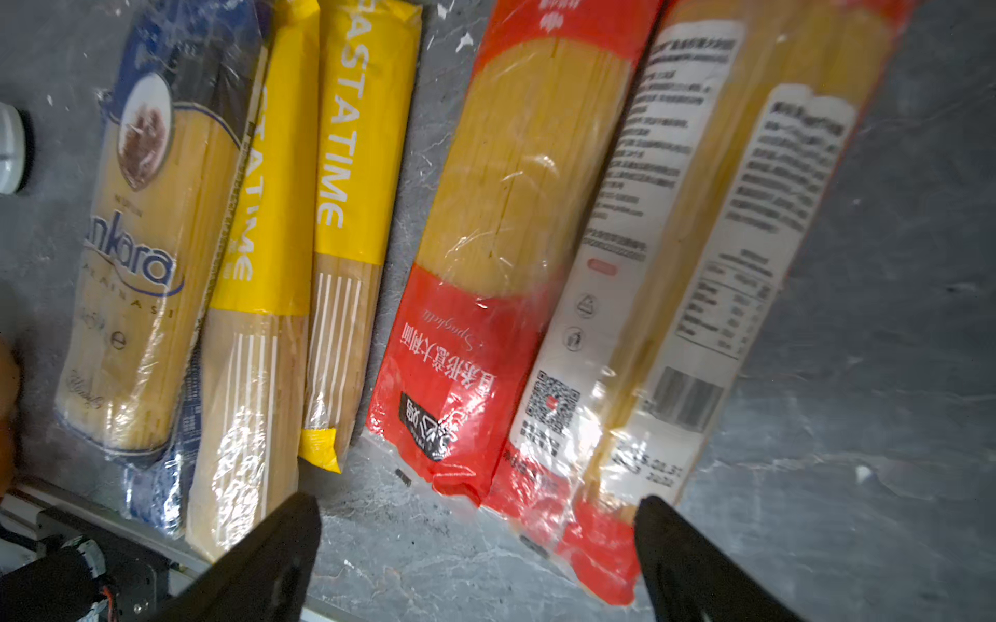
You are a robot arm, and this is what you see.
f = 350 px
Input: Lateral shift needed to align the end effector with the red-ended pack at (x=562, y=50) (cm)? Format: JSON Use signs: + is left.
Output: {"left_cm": -3.9}
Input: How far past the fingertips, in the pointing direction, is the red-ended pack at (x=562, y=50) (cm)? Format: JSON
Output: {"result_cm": 11.9}
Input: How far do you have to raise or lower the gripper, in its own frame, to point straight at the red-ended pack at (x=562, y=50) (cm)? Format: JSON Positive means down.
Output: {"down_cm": -11.4}
